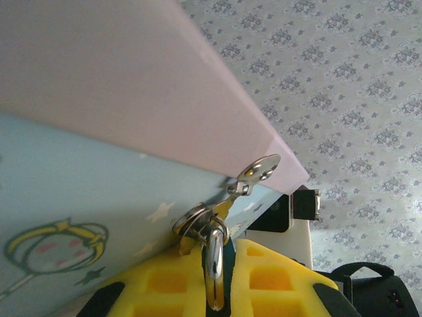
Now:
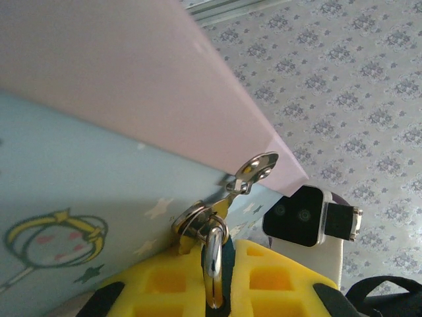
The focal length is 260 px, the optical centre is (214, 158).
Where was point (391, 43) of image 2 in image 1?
[392, 9]
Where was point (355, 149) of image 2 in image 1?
[353, 122]
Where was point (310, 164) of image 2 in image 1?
[307, 138]
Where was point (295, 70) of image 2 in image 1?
[291, 42]
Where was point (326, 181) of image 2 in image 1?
[323, 156]
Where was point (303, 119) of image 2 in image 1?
[300, 93]
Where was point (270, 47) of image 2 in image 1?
[265, 17]
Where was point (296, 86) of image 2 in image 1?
[292, 58]
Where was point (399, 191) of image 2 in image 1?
[397, 163]
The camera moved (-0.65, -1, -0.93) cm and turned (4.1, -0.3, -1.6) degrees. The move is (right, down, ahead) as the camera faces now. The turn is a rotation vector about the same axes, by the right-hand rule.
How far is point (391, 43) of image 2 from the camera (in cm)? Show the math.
In image 1: (392, 9)
Lens distortion: small
Corrected for the turn = (392, 9) rotated by (-4.1, 0.3, 1.6) degrees = (391, 37)
Parallax in y = 37 − 43 = -6 px, too small to triangulate
Depth by eye ≈ 60.8 cm
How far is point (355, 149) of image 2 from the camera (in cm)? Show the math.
In image 1: (353, 122)
Lens distortion: small
Corrected for the turn = (353, 122) rotated by (-4.1, 0.3, 1.6) degrees = (354, 145)
Parallax in y = 145 − 149 = -4 px, too small to triangulate
Depth by eye ≈ 63.1 cm
